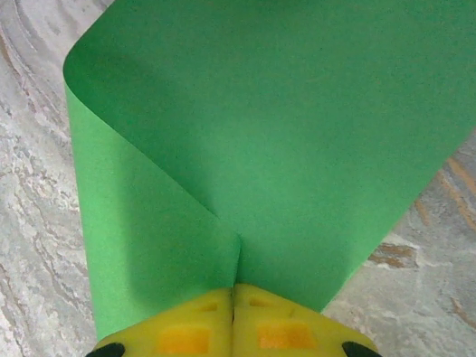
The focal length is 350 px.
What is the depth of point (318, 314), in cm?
7.4
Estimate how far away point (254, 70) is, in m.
0.09
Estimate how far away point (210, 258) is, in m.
0.10
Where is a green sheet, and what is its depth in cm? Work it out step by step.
Location: (267, 108)
Endpoints: (73, 145), (457, 145)
Size in the image = 457 - 73 = 384 px
True size ≈ 10.8 cm
Distance from the camera = focal length * true size / size in the image = 350 * 10.8 / 384 = 9.8 cm
